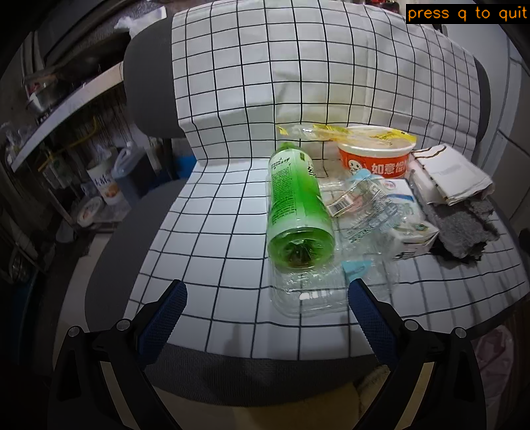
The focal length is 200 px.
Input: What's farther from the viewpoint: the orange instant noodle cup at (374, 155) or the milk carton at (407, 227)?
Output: the orange instant noodle cup
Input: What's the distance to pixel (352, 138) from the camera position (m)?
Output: about 0.264m
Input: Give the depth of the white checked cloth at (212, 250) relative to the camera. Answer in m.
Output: about 0.251m
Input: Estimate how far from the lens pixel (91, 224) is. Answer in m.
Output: about 0.868m
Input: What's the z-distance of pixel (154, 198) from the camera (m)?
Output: about 0.338m
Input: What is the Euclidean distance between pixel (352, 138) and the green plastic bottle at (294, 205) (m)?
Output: about 0.168m
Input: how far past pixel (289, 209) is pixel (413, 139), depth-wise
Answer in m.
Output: about 0.047m
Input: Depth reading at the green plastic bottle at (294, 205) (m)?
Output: about 0.189m
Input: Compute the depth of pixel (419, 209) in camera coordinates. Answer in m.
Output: about 0.208m
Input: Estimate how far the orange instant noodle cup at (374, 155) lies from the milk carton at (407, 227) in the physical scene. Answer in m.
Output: about 0.115m
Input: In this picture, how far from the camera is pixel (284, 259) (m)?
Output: about 0.202m
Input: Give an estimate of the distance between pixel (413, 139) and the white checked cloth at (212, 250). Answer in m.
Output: about 0.339m
